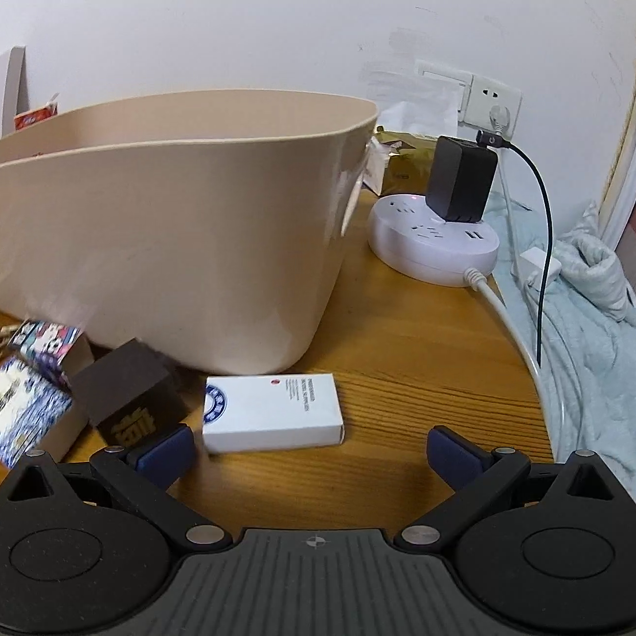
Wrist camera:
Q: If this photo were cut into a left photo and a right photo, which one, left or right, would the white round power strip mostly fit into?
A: right
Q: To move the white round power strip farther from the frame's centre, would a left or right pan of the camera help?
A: left
